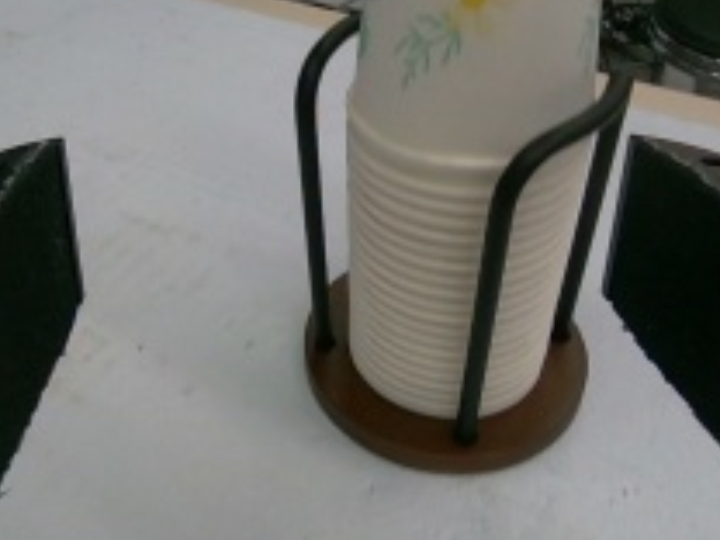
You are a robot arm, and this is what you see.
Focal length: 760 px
(1) Does the gap between the lens and pixel (x=74, y=538) exceed 58 centimeters? True or false?
Solution: false
(2) Report the point-to-point distance between pixel (x=396, y=178) and pixel (x=700, y=126).
Solution: about 29.6 centimeters
(3) Tell me the distance from the camera to pixel (x=264, y=5).
Solution: about 58.4 centimeters
(4) Estimate the distance from the camera to pixel (x=306, y=50).
Solution: about 51.7 centimeters
(5) How far does pixel (x=275, y=365) lie from the point of view of this shot?
Solution: about 29.8 centimeters
